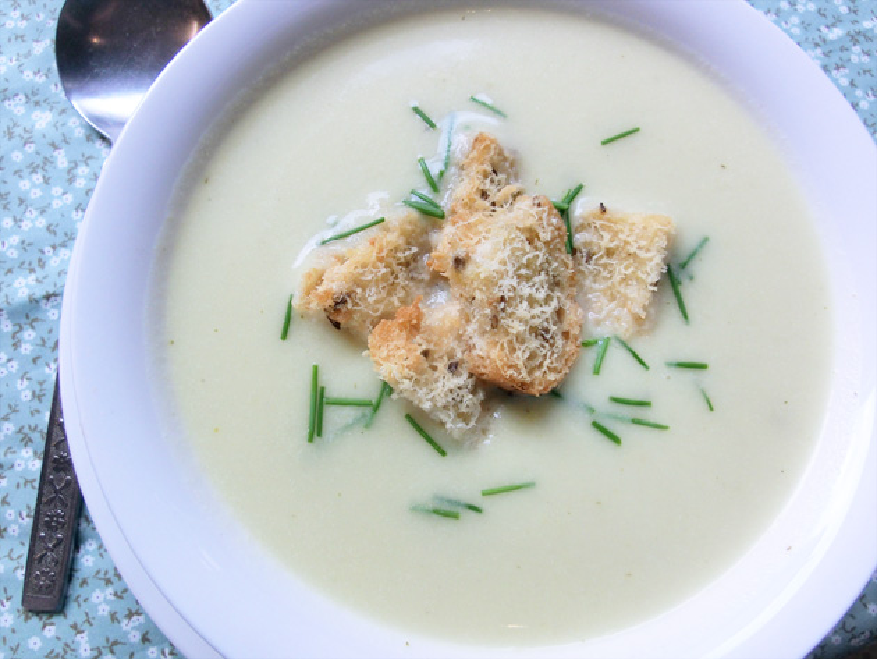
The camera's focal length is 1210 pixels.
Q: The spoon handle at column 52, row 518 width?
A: roughly 1.2 cm
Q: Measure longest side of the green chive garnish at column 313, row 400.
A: roughly 2.0 cm
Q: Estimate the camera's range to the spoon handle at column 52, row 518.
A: roughly 34.2 cm
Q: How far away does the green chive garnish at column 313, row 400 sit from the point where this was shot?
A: roughly 32.0 cm
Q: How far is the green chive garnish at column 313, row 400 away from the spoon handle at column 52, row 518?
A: roughly 8.7 cm
